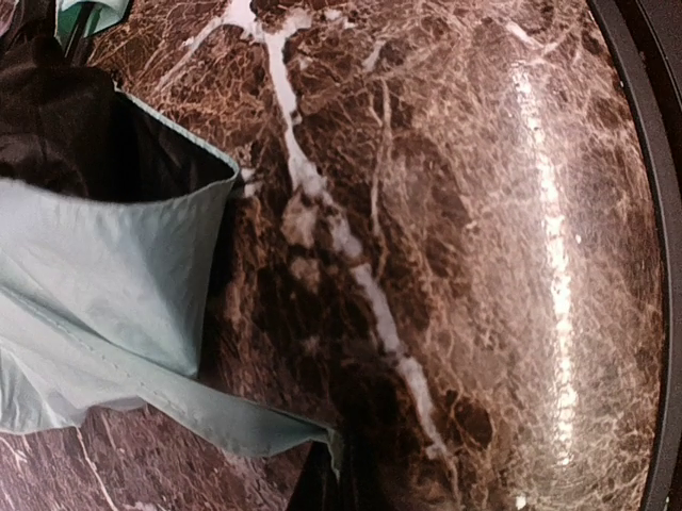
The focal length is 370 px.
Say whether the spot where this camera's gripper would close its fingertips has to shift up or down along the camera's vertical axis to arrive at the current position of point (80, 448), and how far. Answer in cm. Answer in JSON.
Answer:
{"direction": "down", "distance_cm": 4.6}

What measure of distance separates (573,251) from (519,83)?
46mm

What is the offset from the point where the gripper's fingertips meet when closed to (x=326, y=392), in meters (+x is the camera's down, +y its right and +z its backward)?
(-0.016, -0.004, -0.005)

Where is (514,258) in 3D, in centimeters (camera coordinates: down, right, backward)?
(0.0, 4.4, -8.2)

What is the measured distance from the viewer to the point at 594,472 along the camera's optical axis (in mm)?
72

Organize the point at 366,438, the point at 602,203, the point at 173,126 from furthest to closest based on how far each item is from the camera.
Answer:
the point at 173,126, the point at 366,438, the point at 602,203

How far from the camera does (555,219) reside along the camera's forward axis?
0.078 meters

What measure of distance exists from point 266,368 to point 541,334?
0.251ft

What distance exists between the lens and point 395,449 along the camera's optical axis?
9.1 centimetres

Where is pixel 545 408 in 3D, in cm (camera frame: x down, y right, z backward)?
(3.9, 5.5, -7.8)

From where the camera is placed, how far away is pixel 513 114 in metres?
0.081

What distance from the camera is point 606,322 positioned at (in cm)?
7.3

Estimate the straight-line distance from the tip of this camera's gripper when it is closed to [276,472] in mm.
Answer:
27

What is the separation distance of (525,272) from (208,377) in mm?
99

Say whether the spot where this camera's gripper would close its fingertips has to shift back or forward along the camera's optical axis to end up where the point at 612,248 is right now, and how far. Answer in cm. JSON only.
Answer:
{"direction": "back", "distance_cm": 1.9}

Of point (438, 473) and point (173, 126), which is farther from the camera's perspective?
point (173, 126)

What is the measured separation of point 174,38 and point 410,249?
12.1 centimetres

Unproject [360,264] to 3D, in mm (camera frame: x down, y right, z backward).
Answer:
(2, 7, -94)

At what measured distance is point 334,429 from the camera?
0.096 meters

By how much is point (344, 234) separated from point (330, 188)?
13 mm

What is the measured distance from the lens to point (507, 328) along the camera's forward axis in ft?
0.269

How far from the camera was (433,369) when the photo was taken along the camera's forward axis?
0.088 m

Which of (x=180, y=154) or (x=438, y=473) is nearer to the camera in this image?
(x=438, y=473)

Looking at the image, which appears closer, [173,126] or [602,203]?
[602,203]

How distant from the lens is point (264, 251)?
10.3cm

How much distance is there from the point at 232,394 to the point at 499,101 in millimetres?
115

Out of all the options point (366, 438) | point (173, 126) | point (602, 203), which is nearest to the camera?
point (602, 203)
